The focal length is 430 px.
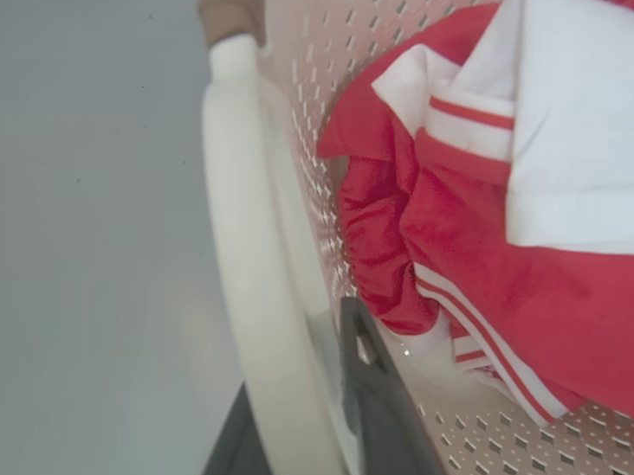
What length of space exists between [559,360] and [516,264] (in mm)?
31

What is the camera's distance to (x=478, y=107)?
4.85 inches

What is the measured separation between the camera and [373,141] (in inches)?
6.23

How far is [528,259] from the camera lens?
125mm

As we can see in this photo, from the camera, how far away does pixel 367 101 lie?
15.6 centimetres

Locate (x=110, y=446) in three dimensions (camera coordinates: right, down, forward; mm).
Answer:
(-166, 168, 333)

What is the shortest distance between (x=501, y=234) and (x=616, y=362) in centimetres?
4.9

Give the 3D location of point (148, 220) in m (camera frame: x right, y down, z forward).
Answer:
(-0.159, -0.016, 0.399)

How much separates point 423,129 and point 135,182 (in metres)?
0.335

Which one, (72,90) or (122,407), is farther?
(72,90)

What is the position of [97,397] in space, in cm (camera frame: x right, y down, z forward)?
(-18.4, 13.4, 34.9)

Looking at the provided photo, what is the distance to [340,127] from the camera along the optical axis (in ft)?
0.534

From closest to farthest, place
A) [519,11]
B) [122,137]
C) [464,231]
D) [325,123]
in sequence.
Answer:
[519,11], [464,231], [325,123], [122,137]

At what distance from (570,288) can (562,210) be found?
0.89 inches

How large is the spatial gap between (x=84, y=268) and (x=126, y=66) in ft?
0.644

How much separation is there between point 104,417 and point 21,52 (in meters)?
0.350

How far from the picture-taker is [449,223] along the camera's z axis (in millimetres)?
142

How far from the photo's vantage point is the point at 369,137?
159mm

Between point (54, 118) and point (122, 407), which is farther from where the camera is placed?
point (54, 118)

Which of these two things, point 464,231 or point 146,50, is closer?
point 464,231

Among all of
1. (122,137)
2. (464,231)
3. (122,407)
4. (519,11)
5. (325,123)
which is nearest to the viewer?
(519,11)

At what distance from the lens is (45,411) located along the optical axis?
36.1 centimetres

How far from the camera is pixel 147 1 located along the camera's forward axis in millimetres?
404
